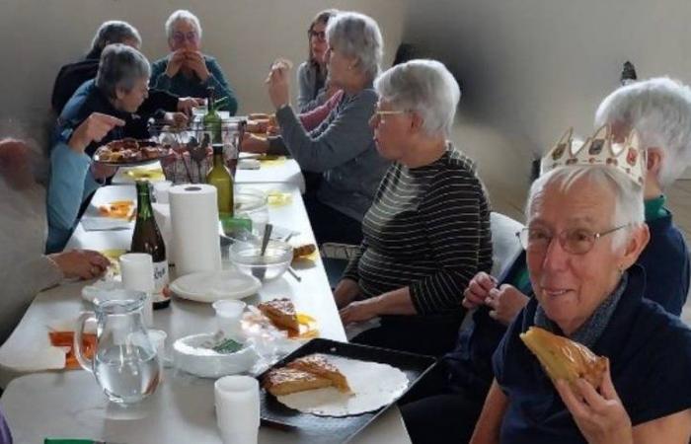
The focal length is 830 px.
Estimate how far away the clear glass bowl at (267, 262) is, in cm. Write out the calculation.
Endpoints: (228, 258), (293, 255)
Real size ≈ 16.0 cm
Size in the image = √((293 − 228)² + (258 − 255)²) = 65 px
Distance from the camera = focal length × real size ÷ size in the image = 830 × 16.0 ÷ 65 = 204.3 cm
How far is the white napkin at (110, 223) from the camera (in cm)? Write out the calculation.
Endpoints: (79, 222), (134, 222)
Real size ≈ 16.2 cm
Size in the image = 134 − 79 = 55 px
Distance from the camera = focal length × real size ÷ size in the image = 830 × 16.2 ÷ 55 = 244.5 cm
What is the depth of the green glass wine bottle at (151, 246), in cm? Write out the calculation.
Endpoints: (135, 182), (167, 306)
Real size ≈ 29.2 cm
Size in the image = √((167 − 135)² + (306 − 182)²) = 128 px
Distance from the camera = focal length × real size ÷ size in the image = 830 × 29.2 ÷ 128 = 189.3 cm
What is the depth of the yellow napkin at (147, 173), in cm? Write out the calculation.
Endpoints: (126, 173), (163, 173)
Real size ≈ 14.3 cm
Size in the image = 163 − 126 = 37 px
Distance from the camera = focal length × real size ÷ size in the image = 830 × 14.3 ÷ 37 = 320.8 cm
